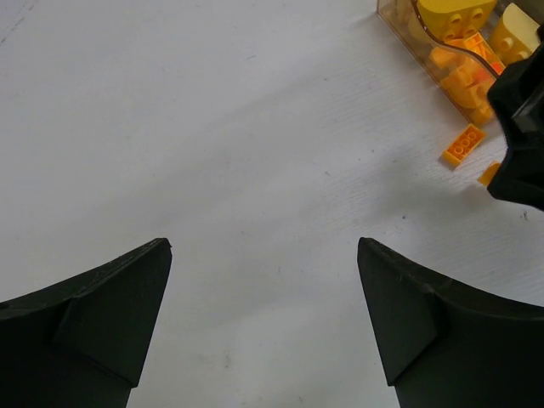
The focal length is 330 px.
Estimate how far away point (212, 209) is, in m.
0.30
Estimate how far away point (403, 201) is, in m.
0.27
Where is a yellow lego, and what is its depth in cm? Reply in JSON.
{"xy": [450, 19], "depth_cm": 25.4}
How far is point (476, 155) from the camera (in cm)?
26.8
